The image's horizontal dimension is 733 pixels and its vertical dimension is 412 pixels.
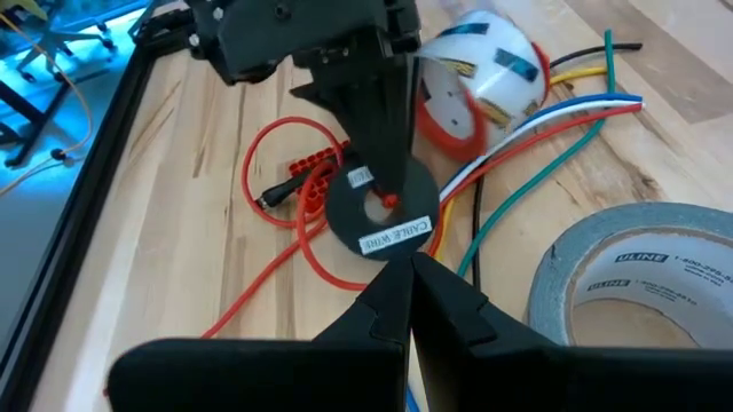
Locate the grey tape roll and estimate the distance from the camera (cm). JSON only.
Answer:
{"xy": [641, 275], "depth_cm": 17.9}

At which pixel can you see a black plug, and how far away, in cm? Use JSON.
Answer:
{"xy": [280, 193], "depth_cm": 29.1}

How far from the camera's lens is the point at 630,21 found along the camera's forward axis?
0.324m

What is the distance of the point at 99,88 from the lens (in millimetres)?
2335

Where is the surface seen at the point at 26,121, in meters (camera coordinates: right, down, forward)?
(-2.103, -0.539, 2.251)

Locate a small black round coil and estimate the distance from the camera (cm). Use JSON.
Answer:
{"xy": [381, 228], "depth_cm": 22.3}

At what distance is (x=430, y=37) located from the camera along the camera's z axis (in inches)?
15.15

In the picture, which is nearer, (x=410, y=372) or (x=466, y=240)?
(x=410, y=372)

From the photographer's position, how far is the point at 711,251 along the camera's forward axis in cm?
14.5

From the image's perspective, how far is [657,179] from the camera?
0.236 meters

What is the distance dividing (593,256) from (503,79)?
0.398ft

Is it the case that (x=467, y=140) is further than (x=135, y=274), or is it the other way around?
(x=135, y=274)

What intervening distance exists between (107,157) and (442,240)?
1.192 ft

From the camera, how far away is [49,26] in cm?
249.9

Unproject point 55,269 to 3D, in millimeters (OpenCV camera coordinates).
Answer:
(-260, 49, 303)

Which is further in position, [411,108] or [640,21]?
[640,21]

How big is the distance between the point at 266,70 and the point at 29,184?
2.460m

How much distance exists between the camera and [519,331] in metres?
0.062

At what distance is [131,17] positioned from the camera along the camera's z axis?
2.712m

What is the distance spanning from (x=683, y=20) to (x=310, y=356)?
42.0 centimetres
